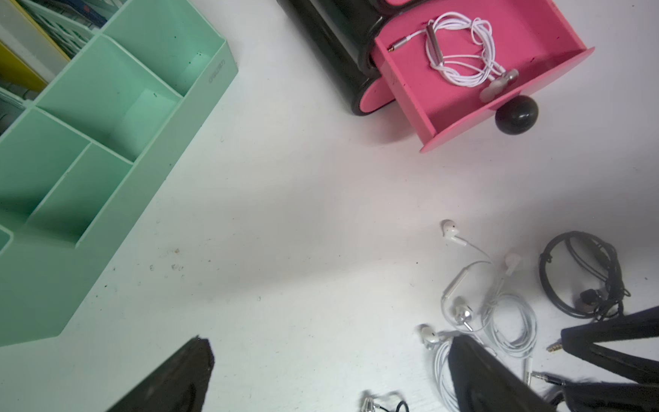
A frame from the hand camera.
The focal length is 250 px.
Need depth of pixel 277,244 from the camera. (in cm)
About 26.5 cm.
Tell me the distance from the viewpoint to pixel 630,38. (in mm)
350 mm or so.
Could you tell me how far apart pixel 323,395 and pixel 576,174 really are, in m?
Best guess: 0.357 m.
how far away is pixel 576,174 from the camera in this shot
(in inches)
The depth is 11.4 in.
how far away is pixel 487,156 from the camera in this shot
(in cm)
Its depth is about 29.5 cm.
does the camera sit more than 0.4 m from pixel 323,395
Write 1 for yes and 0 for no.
0
